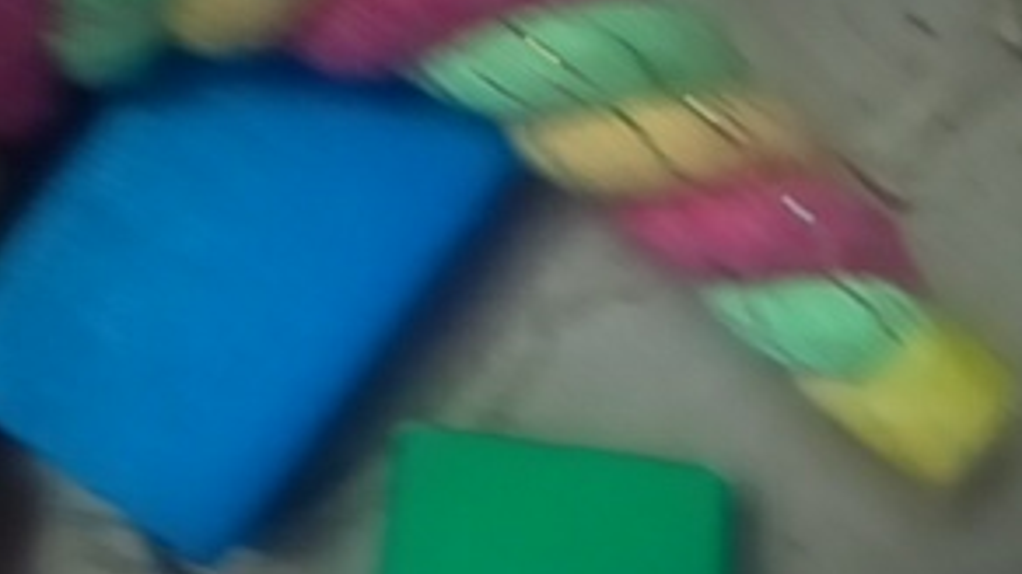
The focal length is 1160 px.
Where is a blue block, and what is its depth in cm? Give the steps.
Location: (229, 253)
Opposite edges: (74, 153), (371, 369)
Span in the image = √((371 − 74)² + (369 − 153)²) = 367 px
True span ≈ 3.2 cm
Distance = focal length × true span / span in the image = 1160 × 3.2 / 367 = 10.1 cm
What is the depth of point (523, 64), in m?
0.093
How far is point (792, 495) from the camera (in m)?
0.126
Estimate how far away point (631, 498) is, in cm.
10.4
